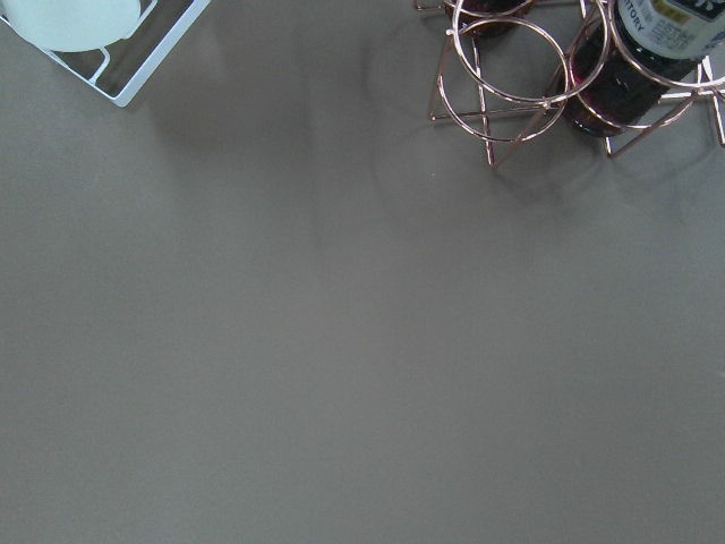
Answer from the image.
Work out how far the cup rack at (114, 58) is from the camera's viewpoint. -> It's roughly 39.1cm from the lens.
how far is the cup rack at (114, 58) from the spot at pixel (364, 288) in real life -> The distance is about 25.2cm.
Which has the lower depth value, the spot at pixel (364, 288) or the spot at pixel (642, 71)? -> The spot at pixel (642, 71), I think.
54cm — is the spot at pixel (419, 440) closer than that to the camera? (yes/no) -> Yes.
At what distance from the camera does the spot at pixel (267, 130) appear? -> About 39.7cm.
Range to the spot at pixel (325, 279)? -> Depth: 38.4cm.
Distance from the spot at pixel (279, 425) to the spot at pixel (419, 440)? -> They're about 10.0cm apart.
